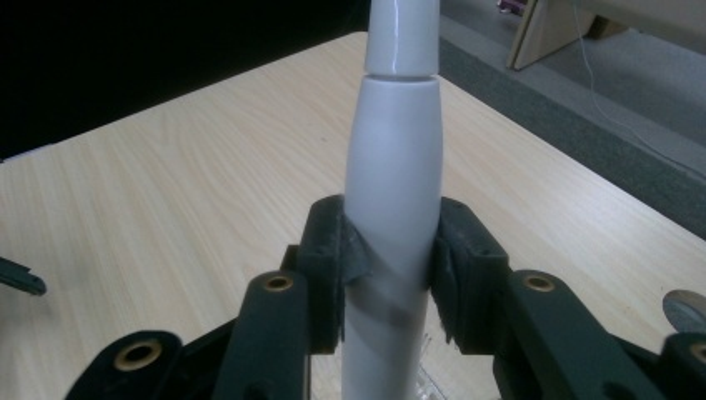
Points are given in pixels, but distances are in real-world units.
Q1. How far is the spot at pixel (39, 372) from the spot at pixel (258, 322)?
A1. 324 mm

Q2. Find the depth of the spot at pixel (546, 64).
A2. 1529 mm

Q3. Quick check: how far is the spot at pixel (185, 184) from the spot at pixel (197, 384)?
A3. 357 mm

